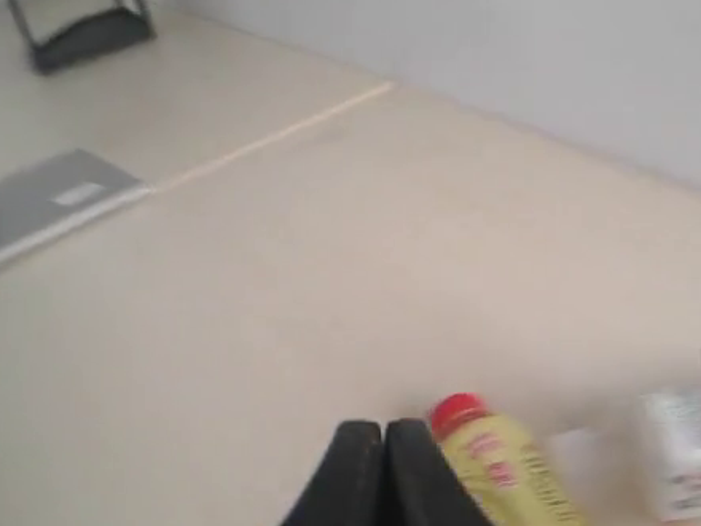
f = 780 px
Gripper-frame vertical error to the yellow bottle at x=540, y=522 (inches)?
Down by 7.8 inches
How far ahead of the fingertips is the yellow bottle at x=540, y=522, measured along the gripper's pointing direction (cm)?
~23.4 centimetres
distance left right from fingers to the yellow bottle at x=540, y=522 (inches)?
Right by 3.4 inches
